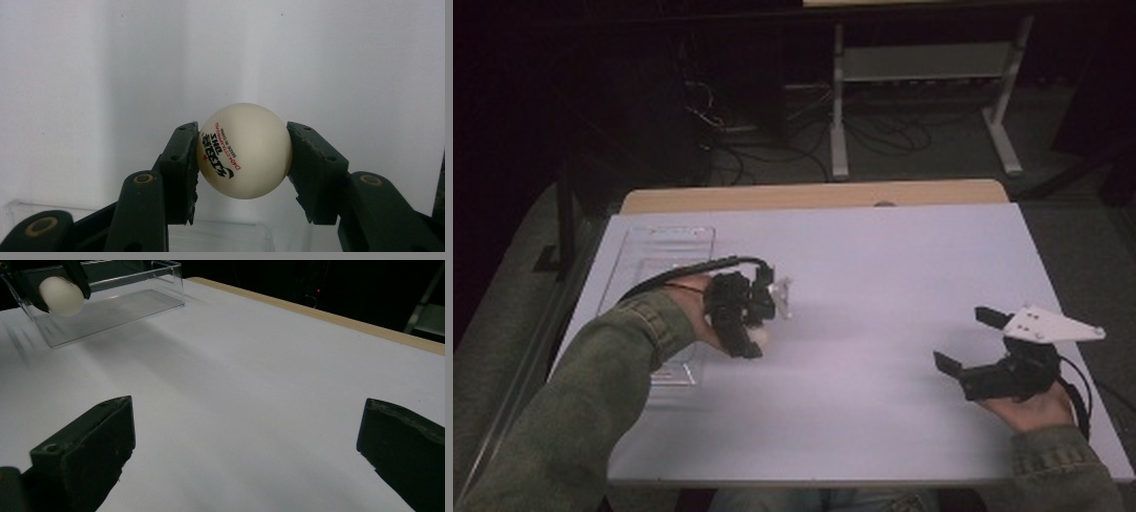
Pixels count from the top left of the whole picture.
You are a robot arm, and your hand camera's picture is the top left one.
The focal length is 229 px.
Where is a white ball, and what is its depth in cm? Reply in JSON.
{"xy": [243, 158], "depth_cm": 7.5}
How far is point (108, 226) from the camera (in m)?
0.064
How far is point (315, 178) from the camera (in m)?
0.070
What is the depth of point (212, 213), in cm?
21.3
